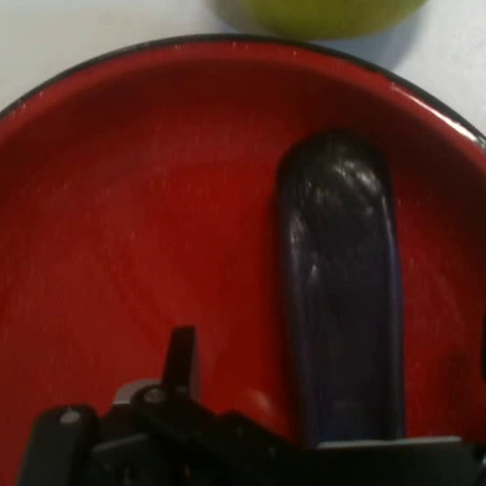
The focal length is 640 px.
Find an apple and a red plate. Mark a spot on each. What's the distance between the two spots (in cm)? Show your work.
Apple: at (308, 6), depth ~ 20.4 cm
Red plate: at (102, 219), depth ~ 24.9 cm
Difference in the image plane ~ 9.9 cm
Depth difference = 24.9 - 20.4 = 4.5 cm
Straight-line distance = sqrt(difference in the image plane**2 + depth difference**2) = sqrt(9.9**2 + 4.5**2) = 10.9 cm
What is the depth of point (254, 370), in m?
0.233
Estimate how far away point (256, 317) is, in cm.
23.5
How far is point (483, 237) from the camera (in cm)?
20.9
